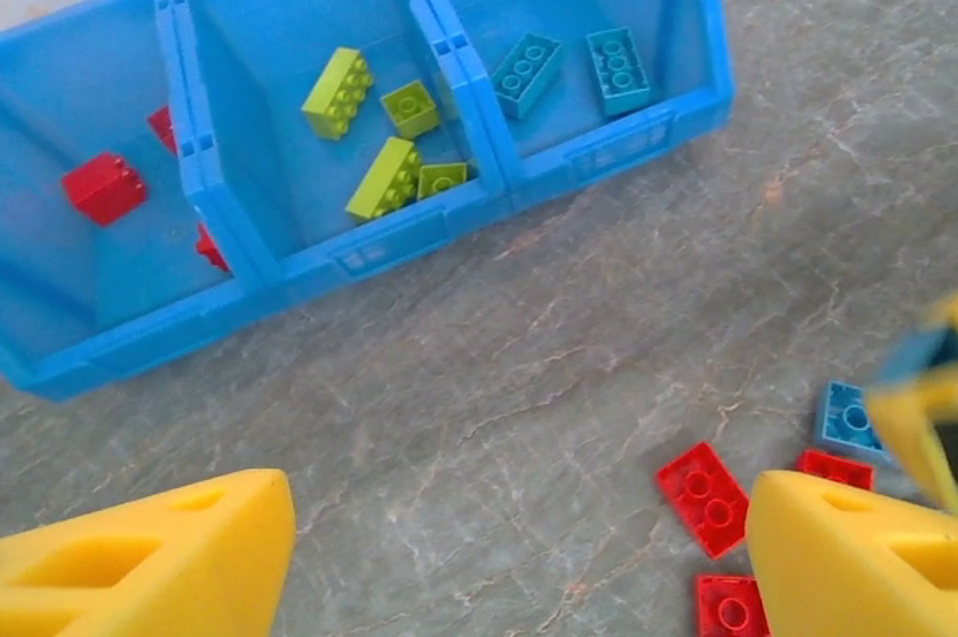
Q1. Does the lime green lego near 340,91 appear to the left of the jaws? Reply YES or NO.
A1. YES

Q2. Lateral avoidance of the blue brick near 623,83: which direction should the gripper move?
A2. left

Q3. For the lime green brick near 411,109, the stationary target, which direction must the blue brick near 623,83 be moved horizontally in the image?
A3. left

